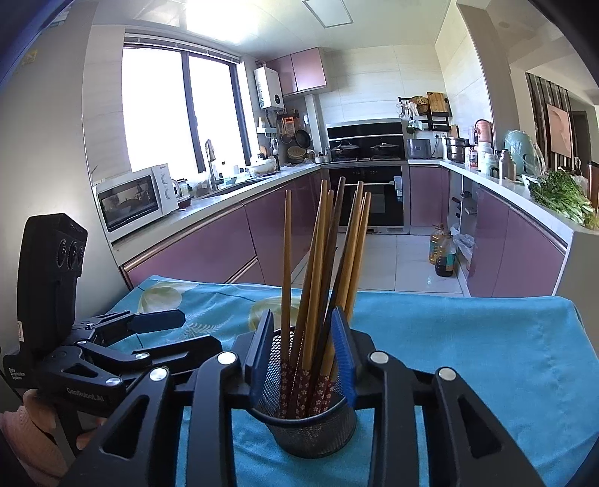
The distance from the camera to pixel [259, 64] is 1.941 m.
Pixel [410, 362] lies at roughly 0.219 m from the camera.
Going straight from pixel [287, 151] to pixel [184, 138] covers 1.438 m.
